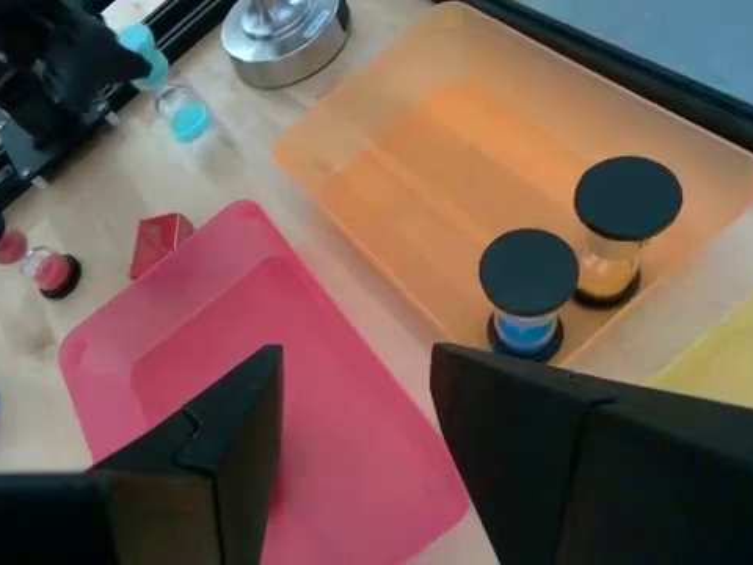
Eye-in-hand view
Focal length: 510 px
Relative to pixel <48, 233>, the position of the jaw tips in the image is lower.
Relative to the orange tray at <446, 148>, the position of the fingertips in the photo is lower.
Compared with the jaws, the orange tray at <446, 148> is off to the right.
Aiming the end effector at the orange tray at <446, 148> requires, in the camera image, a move up.
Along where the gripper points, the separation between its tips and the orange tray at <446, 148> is 33.2 centimetres.
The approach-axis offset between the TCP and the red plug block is 33.7 centimetres.
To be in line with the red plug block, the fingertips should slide 14.7 centimetres left.
